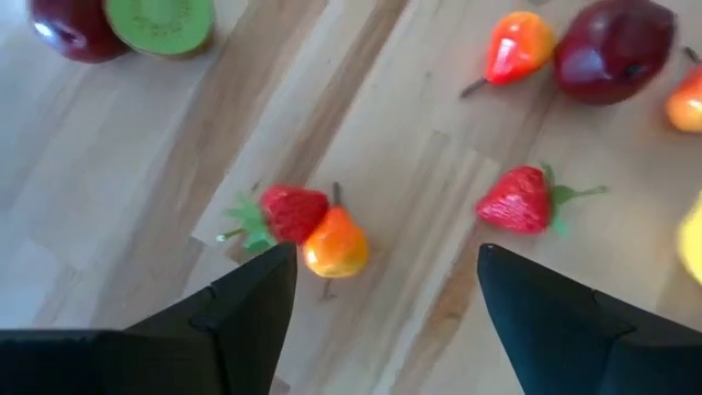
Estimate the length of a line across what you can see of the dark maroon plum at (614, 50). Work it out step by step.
True size ≈ 4.2 cm
Endpoints: (569, 27), (657, 72)
Size in the image = √((657 - 569)² + (72 - 27)²) = 99 px
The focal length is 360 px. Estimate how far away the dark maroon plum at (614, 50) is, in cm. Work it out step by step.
Depth = focal length · true size / size in the image = 360 · 4.2 / 99 = 15.3 cm
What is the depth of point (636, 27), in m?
0.15
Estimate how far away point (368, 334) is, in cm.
18.0
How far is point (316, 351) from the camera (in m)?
0.18
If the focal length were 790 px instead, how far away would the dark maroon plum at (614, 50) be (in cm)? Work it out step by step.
Depth = focal length · true size / size in the image = 790 · 4.2 / 99 = 33.5 cm
